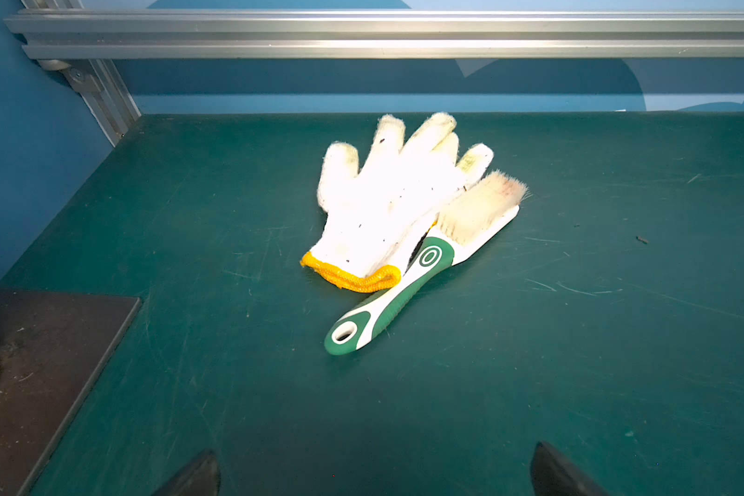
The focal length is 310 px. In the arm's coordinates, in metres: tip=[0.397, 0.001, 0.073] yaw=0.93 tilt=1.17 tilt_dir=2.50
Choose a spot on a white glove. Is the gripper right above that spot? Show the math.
White glove: pixel (381, 205)
Spot straight below the gripper: (373, 478)
Error right in the picture ≈ 0.004 m
Error up in the picture ≈ 0.148 m
Picture right, in the arm's axes = (cos(yaw), sin(yaw)) = (cos(0.93), sin(0.93)) = (0.598, 0.802)
Picture up, in the arm's axes = (-sin(yaw), cos(yaw)) = (-0.802, 0.598)
Move = error right × picture right + error up × picture up = 0.004 × (0.598, 0.802) + 0.148 × (-0.802, 0.598) = (-0.116, 0.092) m
New position = tip + move = (0.397, 0.001) + (-0.116, 0.092) = (0.281, 0.093) m
Length of the move = √((-0.116)² + 0.092²) = 0.148 m
Lined up (within 0.02 m)? 0.148 ≥ 0.02, so no
